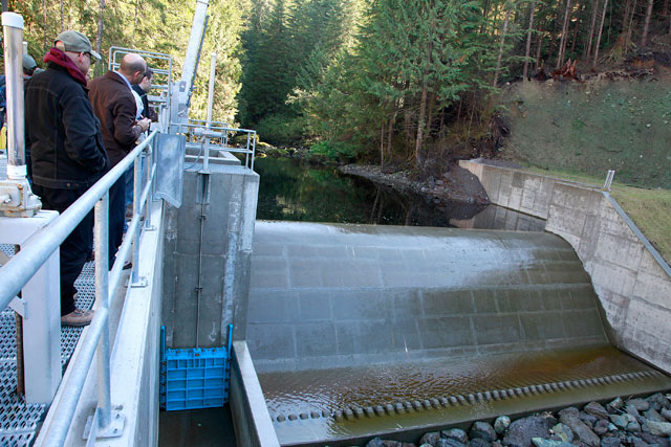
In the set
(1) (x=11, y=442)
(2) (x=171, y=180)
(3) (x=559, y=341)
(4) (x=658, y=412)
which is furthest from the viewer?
(3) (x=559, y=341)

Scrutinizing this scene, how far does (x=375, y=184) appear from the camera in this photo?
83.7 feet

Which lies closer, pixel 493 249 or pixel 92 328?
pixel 92 328

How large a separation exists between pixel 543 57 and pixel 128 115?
34139mm

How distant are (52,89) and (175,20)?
29.8 metres

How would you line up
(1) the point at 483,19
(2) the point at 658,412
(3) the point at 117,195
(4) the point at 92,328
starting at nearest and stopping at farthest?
1. (4) the point at 92,328
2. (3) the point at 117,195
3. (2) the point at 658,412
4. (1) the point at 483,19

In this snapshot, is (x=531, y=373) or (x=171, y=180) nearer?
(x=171, y=180)

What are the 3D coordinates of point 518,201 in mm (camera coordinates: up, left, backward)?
(838, -6966, -18516)

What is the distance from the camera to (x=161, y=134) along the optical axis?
4.93m

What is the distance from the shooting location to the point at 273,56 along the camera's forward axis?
5081 cm

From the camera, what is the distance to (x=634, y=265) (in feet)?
34.4

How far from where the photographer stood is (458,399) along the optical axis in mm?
7898

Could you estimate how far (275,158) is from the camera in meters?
36.6

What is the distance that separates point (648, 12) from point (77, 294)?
32.7 m

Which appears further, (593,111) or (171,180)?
(593,111)

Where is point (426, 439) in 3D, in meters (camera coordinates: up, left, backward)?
(-3.11, -1.31, -7.00)

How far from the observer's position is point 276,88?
50.2 meters

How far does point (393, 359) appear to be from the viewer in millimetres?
8688

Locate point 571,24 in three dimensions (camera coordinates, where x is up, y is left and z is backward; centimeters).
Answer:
(1316, -1562, -3212)

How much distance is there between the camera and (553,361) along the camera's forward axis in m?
9.59

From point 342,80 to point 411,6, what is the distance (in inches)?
350

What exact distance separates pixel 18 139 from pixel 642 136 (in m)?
26.4

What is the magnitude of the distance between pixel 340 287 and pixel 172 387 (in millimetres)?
3304
